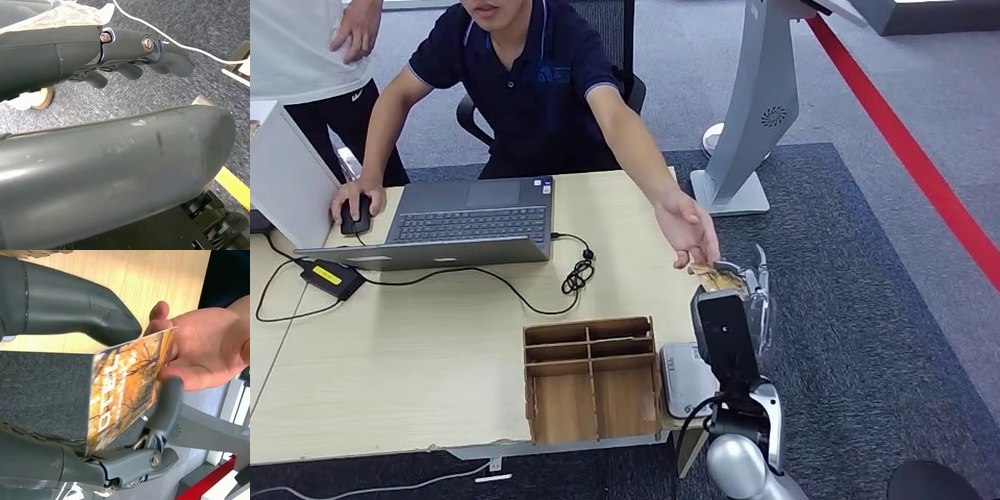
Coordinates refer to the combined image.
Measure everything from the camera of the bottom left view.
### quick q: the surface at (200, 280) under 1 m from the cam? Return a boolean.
true

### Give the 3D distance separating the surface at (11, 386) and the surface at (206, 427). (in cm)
about 100.0 cm

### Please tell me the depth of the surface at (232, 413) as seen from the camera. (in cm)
about 321.8 cm

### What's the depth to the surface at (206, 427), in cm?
about 114.1 cm

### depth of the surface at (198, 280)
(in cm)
about 57.9 cm

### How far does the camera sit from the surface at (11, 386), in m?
about 1.112 m

